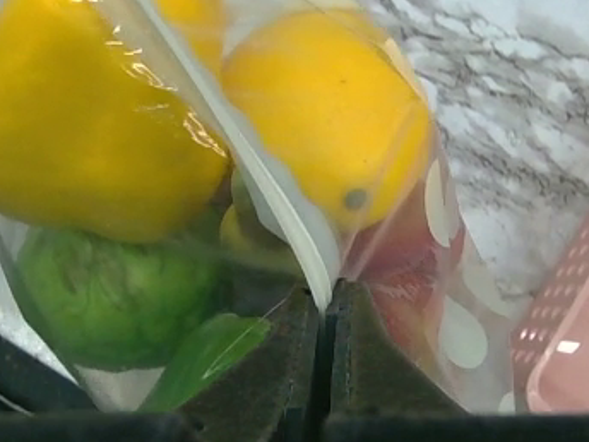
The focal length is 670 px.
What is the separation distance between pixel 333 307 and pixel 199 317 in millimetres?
79

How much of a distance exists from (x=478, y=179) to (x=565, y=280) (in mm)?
86

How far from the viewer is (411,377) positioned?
0.089m

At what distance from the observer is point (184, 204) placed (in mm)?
172

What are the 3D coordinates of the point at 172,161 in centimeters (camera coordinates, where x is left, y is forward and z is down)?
(2.9, 16.4, -1.4)

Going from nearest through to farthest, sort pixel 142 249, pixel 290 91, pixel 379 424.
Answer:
pixel 379 424 → pixel 290 91 → pixel 142 249

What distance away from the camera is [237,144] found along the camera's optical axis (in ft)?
0.436

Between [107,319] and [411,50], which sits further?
[411,50]

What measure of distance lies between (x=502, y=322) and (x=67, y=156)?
31.5 centimetres

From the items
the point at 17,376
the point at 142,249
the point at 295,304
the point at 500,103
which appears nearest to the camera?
the point at 295,304

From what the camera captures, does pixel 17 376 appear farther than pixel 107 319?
Yes

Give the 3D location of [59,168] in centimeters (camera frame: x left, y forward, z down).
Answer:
(5.6, 16.8, -1.3)

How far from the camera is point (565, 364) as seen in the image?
41.4 centimetres

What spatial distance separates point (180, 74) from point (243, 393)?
77mm

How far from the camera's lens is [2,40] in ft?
0.499

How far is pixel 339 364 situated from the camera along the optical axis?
9.6 cm

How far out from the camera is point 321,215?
142 millimetres

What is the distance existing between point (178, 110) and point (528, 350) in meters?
0.278

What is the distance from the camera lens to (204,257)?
0.182 meters

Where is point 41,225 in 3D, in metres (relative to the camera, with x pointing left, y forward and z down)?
(0.068, 0.188, 0.001)

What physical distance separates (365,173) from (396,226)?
0.017 m

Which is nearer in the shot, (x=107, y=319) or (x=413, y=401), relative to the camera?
(x=413, y=401)

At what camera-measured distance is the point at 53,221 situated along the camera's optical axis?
184mm
